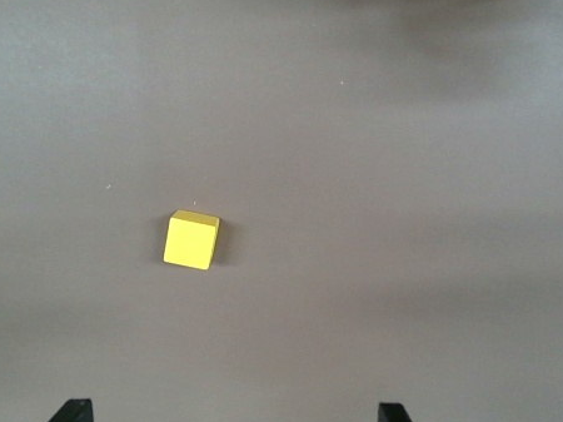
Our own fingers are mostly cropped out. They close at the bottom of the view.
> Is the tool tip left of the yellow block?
No
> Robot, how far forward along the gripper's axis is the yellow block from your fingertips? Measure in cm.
35.7 cm
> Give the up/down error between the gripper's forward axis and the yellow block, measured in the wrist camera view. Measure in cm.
Up 2.4 cm
